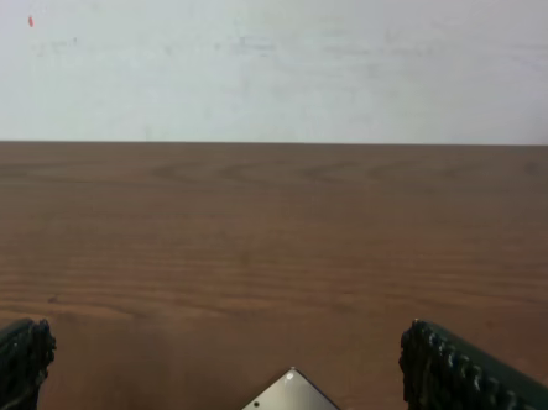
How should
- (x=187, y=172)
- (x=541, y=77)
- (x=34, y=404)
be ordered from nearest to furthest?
1. (x=34, y=404)
2. (x=187, y=172)
3. (x=541, y=77)

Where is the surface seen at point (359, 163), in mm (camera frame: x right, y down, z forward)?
(120, -60, 593)

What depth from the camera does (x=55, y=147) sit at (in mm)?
547

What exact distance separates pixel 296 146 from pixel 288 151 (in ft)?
0.07

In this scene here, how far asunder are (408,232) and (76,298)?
0.34 metres

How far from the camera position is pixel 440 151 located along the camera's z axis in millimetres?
664

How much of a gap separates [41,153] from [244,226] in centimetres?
32.1

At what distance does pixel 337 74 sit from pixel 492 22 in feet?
0.76

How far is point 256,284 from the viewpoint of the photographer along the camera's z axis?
13.97 inches

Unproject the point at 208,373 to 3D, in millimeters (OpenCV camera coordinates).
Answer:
(-46, 116, 273)

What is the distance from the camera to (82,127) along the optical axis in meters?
0.56

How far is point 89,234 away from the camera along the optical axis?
387 mm

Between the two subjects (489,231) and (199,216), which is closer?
(199,216)

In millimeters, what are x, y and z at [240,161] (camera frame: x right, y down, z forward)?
(-48, -62, 564)

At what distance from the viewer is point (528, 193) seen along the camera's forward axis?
56.6cm

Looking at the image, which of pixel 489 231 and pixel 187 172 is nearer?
pixel 489 231

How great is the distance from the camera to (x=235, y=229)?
1.389 ft

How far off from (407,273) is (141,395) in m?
0.26

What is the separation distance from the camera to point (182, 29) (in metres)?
0.52

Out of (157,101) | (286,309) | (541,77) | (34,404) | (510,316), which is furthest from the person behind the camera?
(541,77)

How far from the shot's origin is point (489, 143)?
71.3cm

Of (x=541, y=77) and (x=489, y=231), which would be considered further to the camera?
(x=541, y=77)

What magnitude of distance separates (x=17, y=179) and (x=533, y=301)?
559mm
